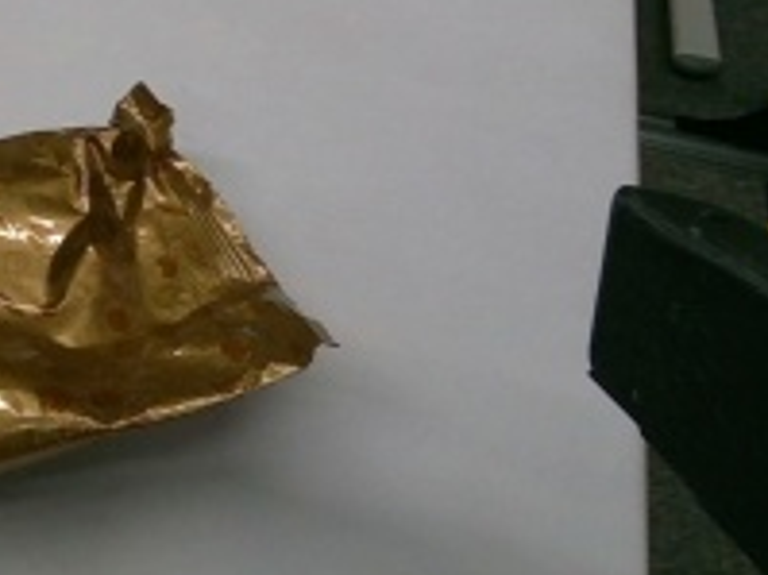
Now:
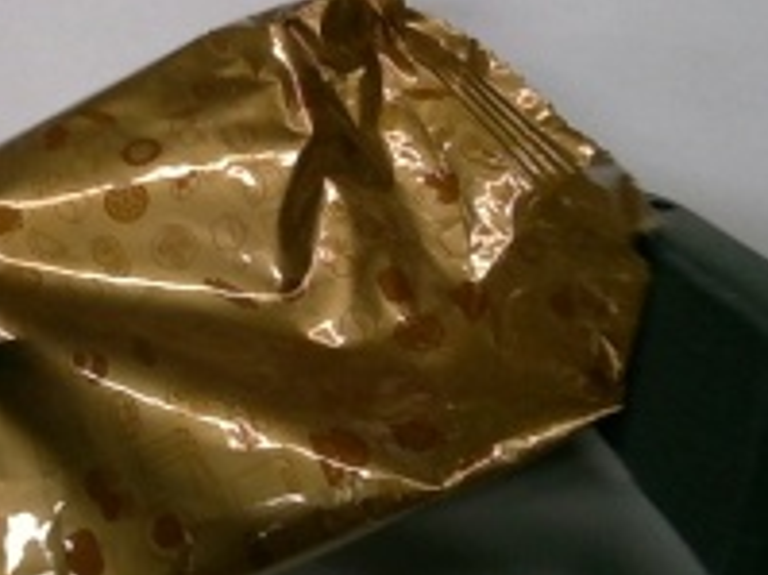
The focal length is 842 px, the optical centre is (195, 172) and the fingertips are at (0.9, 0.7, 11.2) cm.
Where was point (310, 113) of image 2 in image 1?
[90, 200]
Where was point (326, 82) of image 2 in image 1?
[106, 185]
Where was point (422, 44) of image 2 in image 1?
[175, 177]
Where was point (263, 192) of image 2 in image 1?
[45, 243]
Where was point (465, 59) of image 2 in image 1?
[200, 193]
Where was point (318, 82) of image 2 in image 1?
[100, 183]
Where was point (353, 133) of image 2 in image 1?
[116, 222]
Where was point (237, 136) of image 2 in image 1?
[36, 203]
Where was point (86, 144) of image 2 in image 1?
out of view
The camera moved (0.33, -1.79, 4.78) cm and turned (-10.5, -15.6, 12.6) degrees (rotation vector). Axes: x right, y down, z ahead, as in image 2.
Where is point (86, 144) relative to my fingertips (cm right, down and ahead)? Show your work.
Match in image 1: out of view, so can't triangulate
Estimated depth ≈ 10.5 cm
Right of the camera = (x − centre x) × depth / focal length = (86 − 195) × 10.5 / 842 = -1.4 cm
Down from the camera = (y − centre y) × depth / focal length = (144 − 172) × 10.5 / 842 = -0.3 cm
From the fingertips = (right, down, depth) − fingertips = (-1.4, -0.3, 10.5) − (0.9, 0.7, 11.2) = (-2.3, -1.0, -0.7) cm
Between the fingers? maybe
